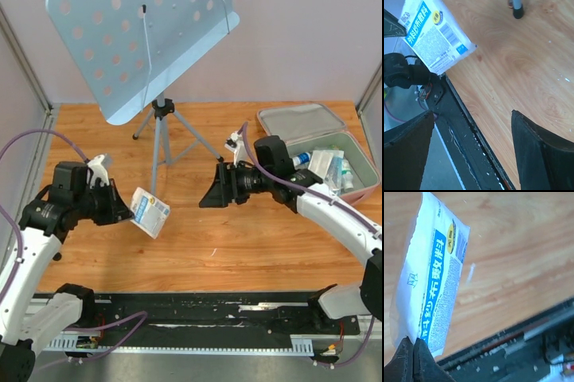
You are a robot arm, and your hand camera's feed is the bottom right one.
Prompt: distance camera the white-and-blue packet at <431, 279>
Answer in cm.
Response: 14.1

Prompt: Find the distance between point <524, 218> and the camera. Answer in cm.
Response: 47.5

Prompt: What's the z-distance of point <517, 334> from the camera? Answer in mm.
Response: 513

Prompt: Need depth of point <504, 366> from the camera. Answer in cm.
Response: 50.0

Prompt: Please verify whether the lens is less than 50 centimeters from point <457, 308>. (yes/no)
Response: Yes

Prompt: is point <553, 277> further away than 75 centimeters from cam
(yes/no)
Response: No

